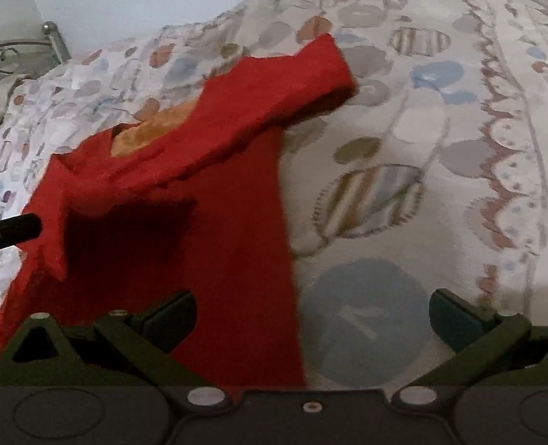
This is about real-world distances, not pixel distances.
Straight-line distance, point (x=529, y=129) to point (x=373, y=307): 18.3 cm.
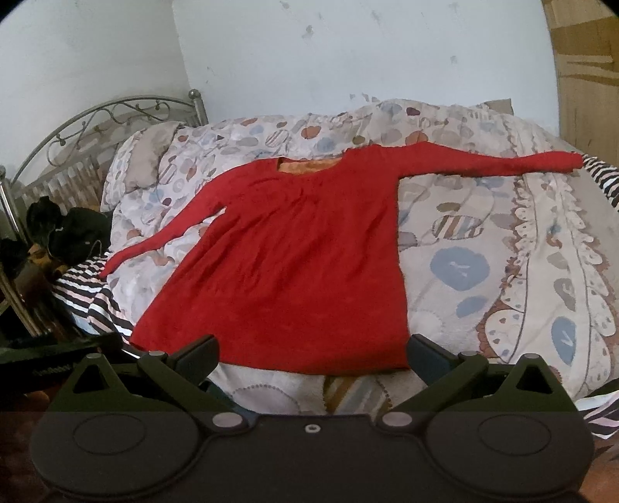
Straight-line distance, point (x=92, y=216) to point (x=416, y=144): 112.6 cm.
